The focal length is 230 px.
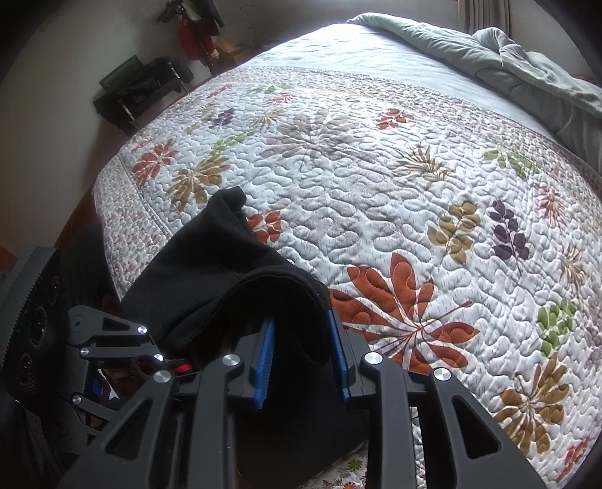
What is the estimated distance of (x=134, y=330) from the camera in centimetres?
14.0

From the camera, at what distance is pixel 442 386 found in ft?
0.191

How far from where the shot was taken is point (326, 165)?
31.6 centimetres

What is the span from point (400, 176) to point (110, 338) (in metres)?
0.358

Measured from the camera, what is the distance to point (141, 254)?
339 millimetres

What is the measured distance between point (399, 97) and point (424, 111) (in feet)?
0.272

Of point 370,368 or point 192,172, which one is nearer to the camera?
point 370,368

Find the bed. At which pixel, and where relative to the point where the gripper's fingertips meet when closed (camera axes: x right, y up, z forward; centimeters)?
(376,158), offset (10.8, 17.8, 17.1)

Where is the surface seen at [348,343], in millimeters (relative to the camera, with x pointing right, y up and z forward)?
(20, -36, 90)

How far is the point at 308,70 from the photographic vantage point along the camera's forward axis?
1.893 ft

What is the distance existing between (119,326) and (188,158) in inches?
16.11

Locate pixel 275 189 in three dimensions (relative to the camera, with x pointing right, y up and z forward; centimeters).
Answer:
(-3.5, 9.5, 31.9)

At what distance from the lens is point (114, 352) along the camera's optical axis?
0.116m

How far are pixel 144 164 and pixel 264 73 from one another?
20.63 inches

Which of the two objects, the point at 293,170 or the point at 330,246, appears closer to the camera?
the point at 330,246

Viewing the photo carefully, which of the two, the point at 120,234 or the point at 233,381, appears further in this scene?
the point at 120,234

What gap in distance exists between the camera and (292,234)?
274 millimetres

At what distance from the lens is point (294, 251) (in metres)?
0.264
